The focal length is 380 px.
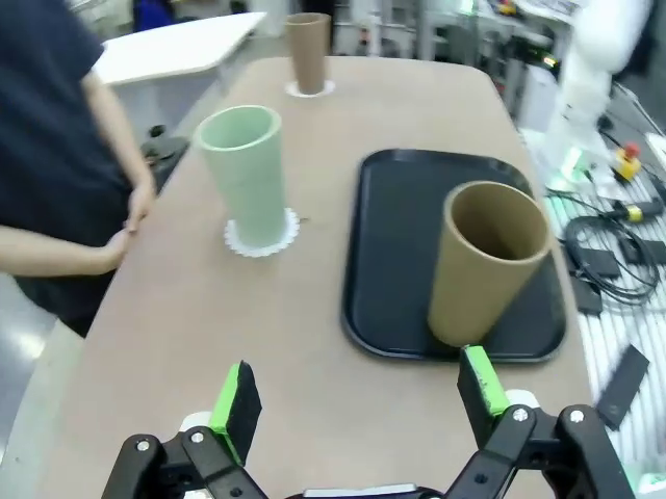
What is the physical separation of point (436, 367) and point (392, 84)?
61.7cm

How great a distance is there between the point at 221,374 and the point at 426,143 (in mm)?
479

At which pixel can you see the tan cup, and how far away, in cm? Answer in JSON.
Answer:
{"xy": [489, 259], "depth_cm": 24.9}

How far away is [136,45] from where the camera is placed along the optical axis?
45.18 inches

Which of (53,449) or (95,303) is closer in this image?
(53,449)

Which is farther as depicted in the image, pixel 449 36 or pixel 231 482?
pixel 449 36

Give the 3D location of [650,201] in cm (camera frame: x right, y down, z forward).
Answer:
(80.9, -13.4, 70.2)

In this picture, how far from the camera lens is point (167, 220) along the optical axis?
514 millimetres

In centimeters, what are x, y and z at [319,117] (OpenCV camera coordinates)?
(-2.3, -25.1, 66.5)

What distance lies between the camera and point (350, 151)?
0.595 meters

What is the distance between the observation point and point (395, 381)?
35.8 centimetres

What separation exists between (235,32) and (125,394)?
1.169 m

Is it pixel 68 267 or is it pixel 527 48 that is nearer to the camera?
pixel 68 267

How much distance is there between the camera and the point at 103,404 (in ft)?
1.118

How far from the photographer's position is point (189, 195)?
0.545 m

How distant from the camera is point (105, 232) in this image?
22.50 inches

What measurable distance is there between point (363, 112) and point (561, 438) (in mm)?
672

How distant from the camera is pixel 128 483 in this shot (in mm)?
73
